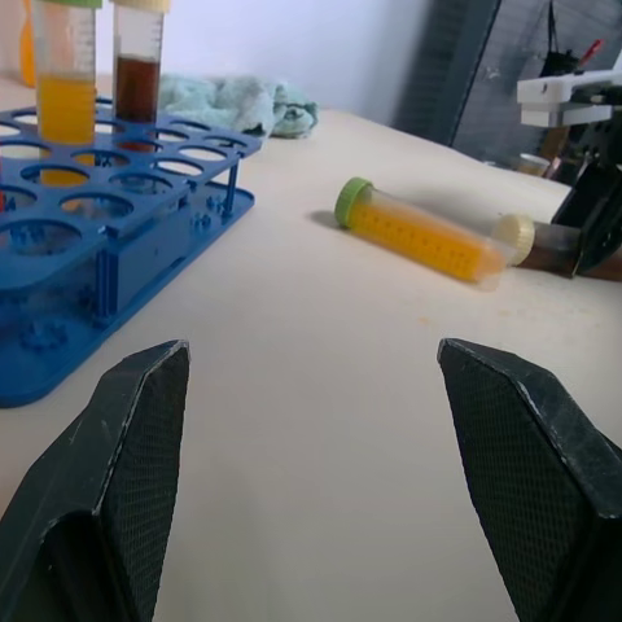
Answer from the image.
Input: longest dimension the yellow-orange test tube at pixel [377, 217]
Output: Roughly 0.110 m
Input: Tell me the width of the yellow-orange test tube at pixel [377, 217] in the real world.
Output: Roughly 0.031 m
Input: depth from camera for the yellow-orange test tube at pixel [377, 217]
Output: Roughly 0.333 m
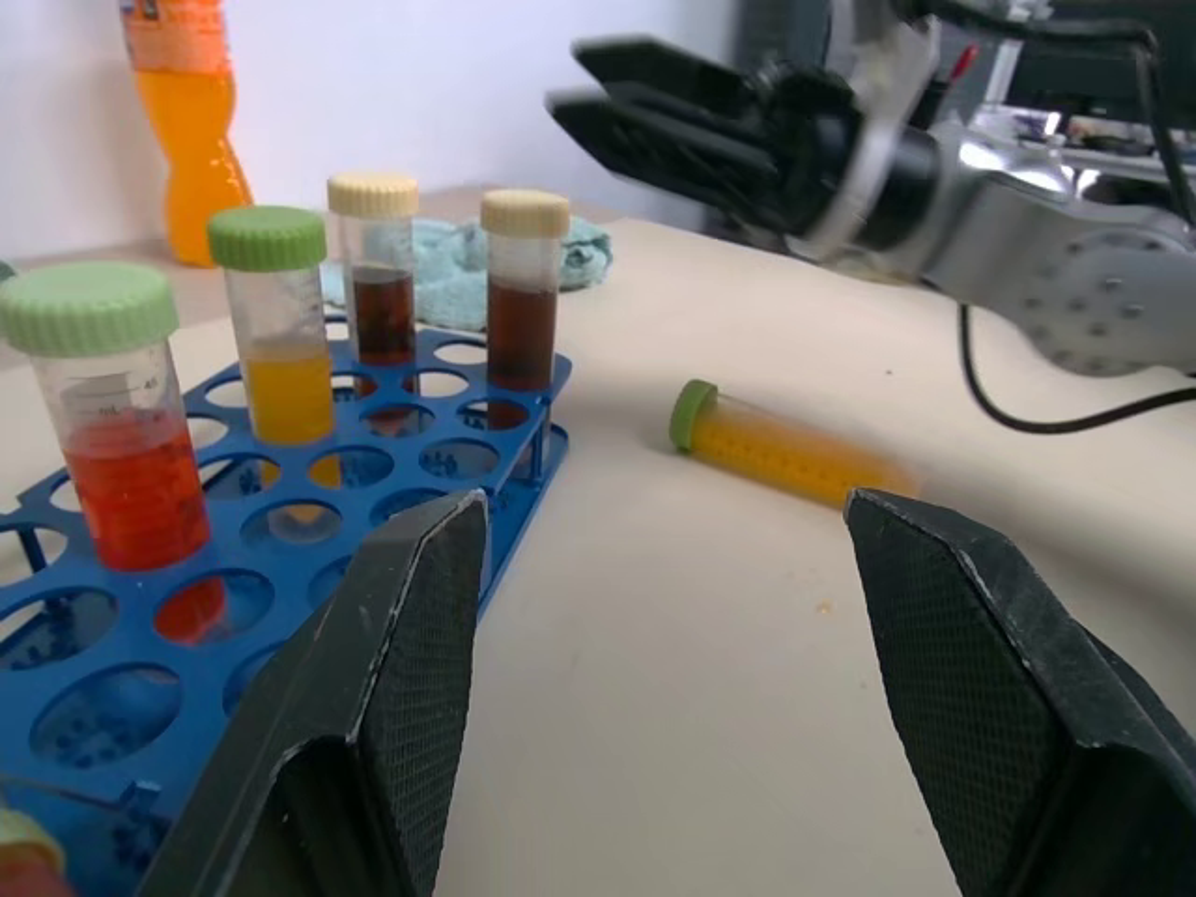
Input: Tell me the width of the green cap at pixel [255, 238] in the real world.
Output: Roughly 0.032 m
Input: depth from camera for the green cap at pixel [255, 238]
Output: Roughly 0.213 m
